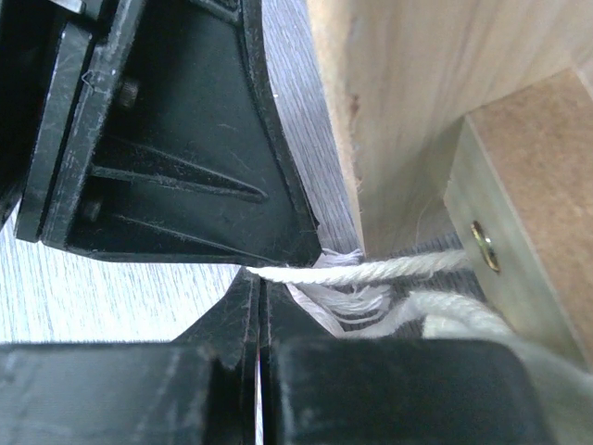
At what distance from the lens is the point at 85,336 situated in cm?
18.3

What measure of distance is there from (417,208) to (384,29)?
0.060 m

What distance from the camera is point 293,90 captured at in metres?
0.189

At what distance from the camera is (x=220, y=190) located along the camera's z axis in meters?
0.101

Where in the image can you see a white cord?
[362, 271]

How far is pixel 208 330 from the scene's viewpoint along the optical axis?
0.278ft

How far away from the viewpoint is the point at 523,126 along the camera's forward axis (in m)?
0.048

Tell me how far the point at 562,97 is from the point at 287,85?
15.6 centimetres

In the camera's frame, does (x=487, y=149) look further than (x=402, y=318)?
No

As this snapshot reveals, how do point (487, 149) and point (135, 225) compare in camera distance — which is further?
point (135, 225)

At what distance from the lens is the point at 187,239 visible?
111 mm

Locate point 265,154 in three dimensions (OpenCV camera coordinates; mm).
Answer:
(-8, -18, 103)

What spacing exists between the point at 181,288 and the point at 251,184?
0.092 m

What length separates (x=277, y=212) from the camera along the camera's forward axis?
4.54 inches

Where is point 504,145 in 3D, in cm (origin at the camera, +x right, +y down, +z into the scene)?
(2.4, -0.9, 4.8)

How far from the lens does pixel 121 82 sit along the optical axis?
79 mm

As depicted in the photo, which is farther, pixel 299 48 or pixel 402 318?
pixel 299 48
